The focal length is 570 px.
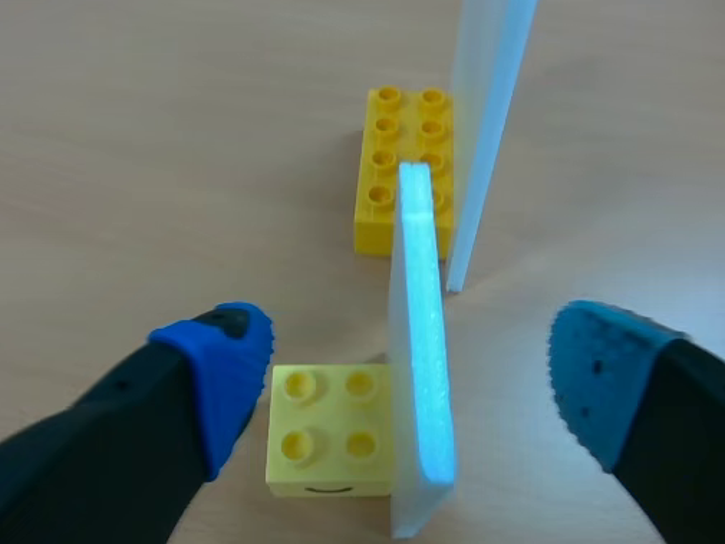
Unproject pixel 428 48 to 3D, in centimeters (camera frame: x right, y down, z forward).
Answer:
(2.9, -9.7, 25.0)

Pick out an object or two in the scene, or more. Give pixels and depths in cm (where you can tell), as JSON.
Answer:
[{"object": "small square yellow brick", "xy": [326, 428], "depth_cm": 13.9}, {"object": "thin white foam card", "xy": [419, 277]}, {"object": "longer yellow brick", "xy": [398, 168]}]

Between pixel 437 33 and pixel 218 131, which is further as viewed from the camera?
pixel 437 33

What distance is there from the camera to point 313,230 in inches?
7.76

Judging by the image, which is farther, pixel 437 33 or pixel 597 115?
pixel 437 33

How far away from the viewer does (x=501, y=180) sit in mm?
211

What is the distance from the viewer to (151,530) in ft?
0.296

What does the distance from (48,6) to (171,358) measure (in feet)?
0.779

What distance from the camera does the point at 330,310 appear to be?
7.11 inches

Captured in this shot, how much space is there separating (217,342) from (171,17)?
0.679ft

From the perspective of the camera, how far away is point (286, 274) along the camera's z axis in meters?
0.187

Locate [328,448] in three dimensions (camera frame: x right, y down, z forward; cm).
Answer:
(-0.8, 4.3, 13.6)

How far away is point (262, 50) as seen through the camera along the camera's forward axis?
246mm

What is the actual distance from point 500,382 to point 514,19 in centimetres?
10.4

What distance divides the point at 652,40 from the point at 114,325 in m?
0.255

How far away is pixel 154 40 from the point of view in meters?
0.249

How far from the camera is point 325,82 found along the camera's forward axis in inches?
9.33

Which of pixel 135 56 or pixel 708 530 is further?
pixel 135 56
